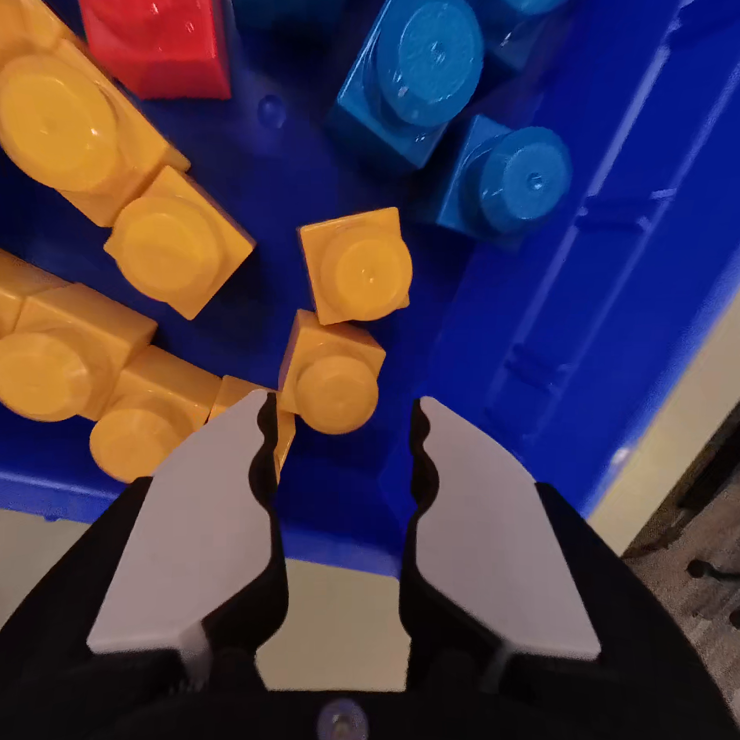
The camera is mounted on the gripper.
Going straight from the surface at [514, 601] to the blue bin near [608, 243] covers 10.5 cm.
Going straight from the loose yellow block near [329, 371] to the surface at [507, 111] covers 12.2 cm.
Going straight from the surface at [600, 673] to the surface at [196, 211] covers 12.8 cm.
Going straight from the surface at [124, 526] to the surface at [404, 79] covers 11.9 cm.
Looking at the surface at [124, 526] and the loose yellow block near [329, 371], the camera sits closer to the surface at [124, 526].
